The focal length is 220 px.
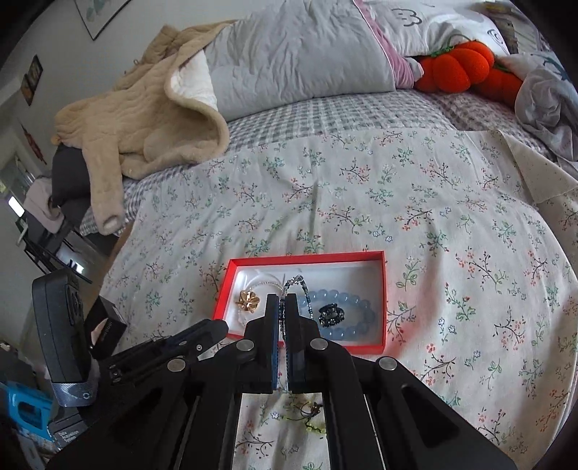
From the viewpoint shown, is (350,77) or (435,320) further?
(350,77)

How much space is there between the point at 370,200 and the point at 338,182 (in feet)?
0.270

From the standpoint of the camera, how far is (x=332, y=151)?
39.6 centimetres

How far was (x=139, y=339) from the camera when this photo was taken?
30.8 centimetres

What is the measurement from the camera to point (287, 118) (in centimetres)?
54.5

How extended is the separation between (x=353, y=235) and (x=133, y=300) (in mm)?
429

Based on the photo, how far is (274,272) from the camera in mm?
264

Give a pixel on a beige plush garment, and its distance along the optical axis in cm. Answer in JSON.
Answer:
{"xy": [152, 123], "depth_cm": 74.2}

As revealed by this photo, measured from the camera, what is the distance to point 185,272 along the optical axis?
0.366m

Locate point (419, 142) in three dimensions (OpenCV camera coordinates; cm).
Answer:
(26.1, -19.4, 33.3)

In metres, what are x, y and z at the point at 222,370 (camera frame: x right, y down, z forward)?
(-0.020, 0.043, 0.065)

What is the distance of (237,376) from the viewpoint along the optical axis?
0.066 meters

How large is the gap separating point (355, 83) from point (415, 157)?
35.4 centimetres

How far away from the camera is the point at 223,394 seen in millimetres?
54

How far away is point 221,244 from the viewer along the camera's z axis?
0.378 meters

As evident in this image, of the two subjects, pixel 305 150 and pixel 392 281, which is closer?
pixel 392 281

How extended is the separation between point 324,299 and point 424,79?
737mm

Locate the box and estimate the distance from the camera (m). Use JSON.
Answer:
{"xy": [307, 257], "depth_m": 0.237}

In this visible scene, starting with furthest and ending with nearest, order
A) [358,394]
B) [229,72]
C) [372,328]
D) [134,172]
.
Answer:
[134,172] → [229,72] → [372,328] → [358,394]
